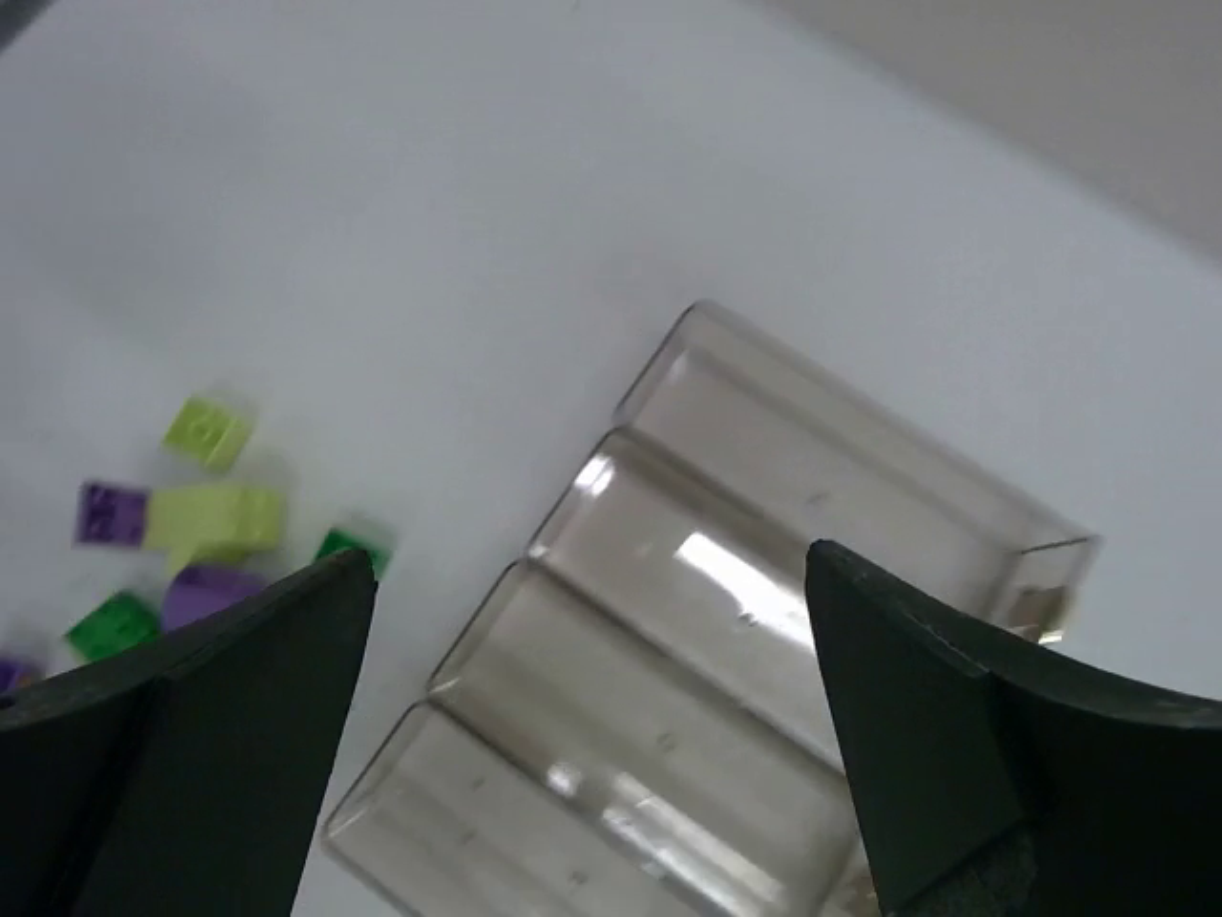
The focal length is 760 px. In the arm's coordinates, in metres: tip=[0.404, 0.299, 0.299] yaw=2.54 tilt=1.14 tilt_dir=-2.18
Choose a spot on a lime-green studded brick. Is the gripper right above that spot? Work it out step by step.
Lime-green studded brick: pixel (205, 430)
Going straight down, the gripper lands at: (609, 632)
Error right in the picture ≈ -0.223 m
Error up in the picture ≈ 0.111 m
Picture right, in the arm's axes = (cos(yaw), sin(yaw)) = (cos(2.54), sin(2.54)) = (-0.824, 0.566)
Picture up, in the arm's axes = (-sin(yaw), cos(yaw)) = (-0.566, -0.824)
Move = error right × picture right + error up × picture up = -0.223 × (-0.824, 0.566) + 0.111 × (-0.566, -0.824) = (0.121, -0.218) m
Goal = tip + move = (0.404, 0.299) + (0.121, -0.218) = (0.525, 0.081) m
Distance to move = √(0.121² + (-0.218)²) = 0.249 m
Lined up (within 0.02 m)? 0.249 ≥ 0.02, so no
